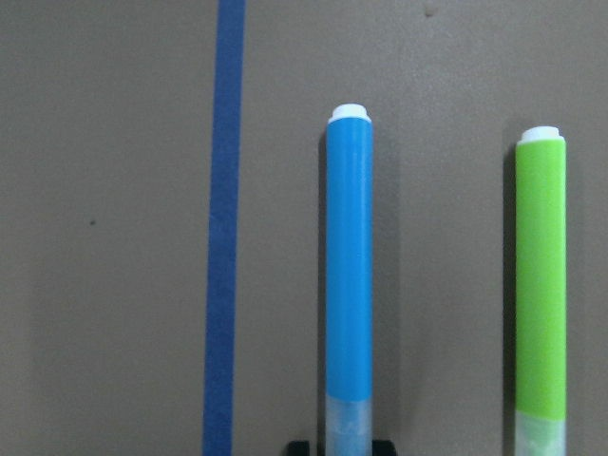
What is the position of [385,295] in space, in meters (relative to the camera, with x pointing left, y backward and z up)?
(-0.029, -0.155, -0.025)

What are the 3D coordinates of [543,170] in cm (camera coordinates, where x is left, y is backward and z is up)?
(-8.1, -14.8, 1.9)

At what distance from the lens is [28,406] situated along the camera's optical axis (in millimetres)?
148

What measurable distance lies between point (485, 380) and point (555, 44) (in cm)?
12.8

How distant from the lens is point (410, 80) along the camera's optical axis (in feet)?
0.53

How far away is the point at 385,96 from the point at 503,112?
0.145 ft

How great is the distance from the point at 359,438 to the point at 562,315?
0.08m

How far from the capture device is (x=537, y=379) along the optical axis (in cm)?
14.3

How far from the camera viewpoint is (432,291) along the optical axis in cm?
15.6

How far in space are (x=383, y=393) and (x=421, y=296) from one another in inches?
1.42

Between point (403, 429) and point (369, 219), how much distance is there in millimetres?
74

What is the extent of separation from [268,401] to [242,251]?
0.05m

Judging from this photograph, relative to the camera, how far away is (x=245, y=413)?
0.15m

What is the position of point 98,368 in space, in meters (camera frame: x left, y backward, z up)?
(0.071, -0.150, -0.049)

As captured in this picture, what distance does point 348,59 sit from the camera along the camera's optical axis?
0.535 feet

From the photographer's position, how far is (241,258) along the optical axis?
0.15m

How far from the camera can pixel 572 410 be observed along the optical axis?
153 mm

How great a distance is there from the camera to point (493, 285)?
15.7cm
